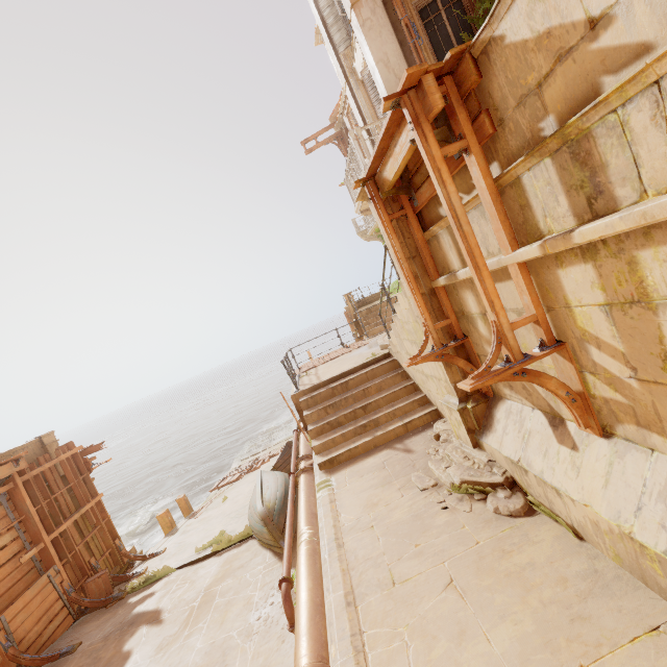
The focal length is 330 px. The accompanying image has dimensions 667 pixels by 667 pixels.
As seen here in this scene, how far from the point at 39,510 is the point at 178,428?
62.1m

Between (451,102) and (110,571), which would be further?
(110,571)

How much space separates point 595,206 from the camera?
2238 millimetres

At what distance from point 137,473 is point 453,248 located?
165ft

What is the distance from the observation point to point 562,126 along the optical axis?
85.7 inches

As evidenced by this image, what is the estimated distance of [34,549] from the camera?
8.98 meters

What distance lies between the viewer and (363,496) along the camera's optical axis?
5617mm

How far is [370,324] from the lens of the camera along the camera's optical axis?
51.6 ft

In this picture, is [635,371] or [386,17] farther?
[386,17]

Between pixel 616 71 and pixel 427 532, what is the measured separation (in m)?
4.66

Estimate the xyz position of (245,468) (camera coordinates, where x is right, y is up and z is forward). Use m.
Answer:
(-5.62, -8.61, 21.27)

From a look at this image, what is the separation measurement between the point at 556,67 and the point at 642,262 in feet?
4.49

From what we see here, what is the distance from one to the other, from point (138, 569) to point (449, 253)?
43.5 feet

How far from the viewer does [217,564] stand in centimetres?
903

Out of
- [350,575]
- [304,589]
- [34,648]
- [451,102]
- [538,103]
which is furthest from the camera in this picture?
[34,648]

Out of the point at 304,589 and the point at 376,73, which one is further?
the point at 376,73

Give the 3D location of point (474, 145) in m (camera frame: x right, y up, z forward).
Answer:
(1.25, 1.66, 2.94)

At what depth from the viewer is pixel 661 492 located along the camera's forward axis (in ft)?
8.17

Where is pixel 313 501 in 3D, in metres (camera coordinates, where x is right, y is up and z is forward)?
(-0.47, -3.87, 7.66)

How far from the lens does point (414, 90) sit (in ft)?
9.45

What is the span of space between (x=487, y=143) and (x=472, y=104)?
340 millimetres

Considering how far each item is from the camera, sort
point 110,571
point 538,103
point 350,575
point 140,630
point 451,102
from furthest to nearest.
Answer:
1. point 110,571
2. point 140,630
3. point 350,575
4. point 451,102
5. point 538,103

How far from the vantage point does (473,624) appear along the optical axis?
2.96 meters
